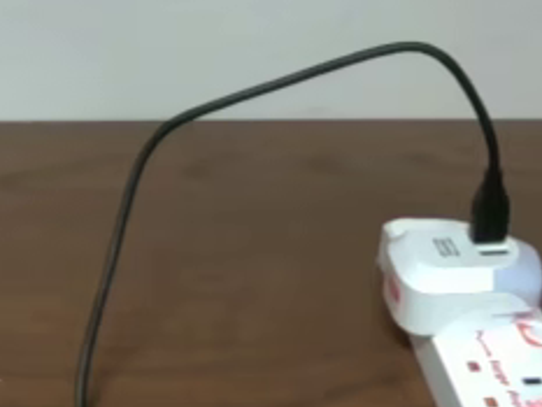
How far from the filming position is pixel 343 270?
44.1 cm

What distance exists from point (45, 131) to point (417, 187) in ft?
0.96

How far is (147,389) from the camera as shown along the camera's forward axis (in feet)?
1.14

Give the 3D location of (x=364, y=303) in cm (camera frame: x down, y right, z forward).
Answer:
(5.5, 5.1, 41.4)

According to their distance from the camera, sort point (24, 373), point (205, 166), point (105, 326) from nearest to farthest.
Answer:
point (24, 373)
point (105, 326)
point (205, 166)

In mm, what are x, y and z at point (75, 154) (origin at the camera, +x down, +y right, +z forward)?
(-36, -146, 562)

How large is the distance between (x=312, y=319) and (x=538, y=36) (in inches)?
14.14

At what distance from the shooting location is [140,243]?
460 mm

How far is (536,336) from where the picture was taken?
1.160 ft

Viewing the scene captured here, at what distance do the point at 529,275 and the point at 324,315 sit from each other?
0.356 feet

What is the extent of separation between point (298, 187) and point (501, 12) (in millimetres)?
232

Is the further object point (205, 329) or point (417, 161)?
point (417, 161)

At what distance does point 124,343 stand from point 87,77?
0.967 ft

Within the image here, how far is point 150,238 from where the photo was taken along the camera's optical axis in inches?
18.24

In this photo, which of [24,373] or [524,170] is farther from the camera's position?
[524,170]

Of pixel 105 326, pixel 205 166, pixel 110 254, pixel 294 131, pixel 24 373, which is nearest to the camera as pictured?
pixel 24 373

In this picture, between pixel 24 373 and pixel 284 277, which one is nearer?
pixel 24 373

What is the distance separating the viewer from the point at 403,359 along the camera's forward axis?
1.231ft

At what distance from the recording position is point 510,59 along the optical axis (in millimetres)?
635

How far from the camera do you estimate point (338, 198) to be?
519mm

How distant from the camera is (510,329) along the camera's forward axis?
13.94 inches

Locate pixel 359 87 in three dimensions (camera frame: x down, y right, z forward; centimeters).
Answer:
(-9.6, 7.2, 63.4)

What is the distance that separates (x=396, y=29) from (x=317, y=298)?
28.4 cm
